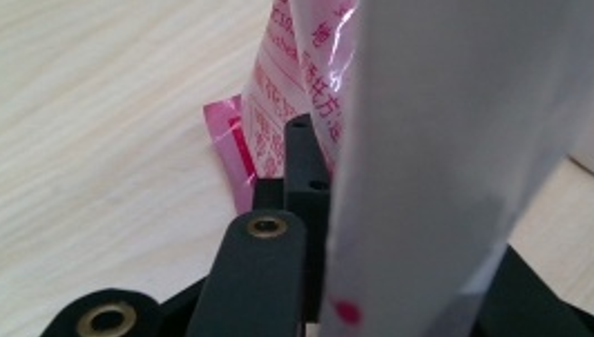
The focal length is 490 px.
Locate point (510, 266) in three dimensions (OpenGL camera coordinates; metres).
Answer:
(0.031, -0.014, -0.070)

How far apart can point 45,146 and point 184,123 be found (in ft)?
0.180

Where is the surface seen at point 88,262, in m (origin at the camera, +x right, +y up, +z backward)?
(-0.071, -0.032, -0.167)

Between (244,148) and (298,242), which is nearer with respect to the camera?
(298,242)

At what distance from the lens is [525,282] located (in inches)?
2.61

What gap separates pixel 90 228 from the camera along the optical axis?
17.4 centimetres

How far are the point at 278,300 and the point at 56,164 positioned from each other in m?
0.158

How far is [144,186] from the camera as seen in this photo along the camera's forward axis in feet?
0.606

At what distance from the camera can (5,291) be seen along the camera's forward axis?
0.161m

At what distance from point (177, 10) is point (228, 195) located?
11.4 centimetres

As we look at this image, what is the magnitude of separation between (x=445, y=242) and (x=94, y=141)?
16.9 centimetres

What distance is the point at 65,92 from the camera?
210 mm

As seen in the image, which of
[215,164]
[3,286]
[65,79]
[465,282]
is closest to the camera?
[465,282]

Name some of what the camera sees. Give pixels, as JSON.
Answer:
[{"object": "bag", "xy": [454, 110]}]

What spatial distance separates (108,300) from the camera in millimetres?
65

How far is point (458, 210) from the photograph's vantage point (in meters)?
0.061

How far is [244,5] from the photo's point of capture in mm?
245

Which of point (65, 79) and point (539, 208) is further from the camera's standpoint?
point (65, 79)
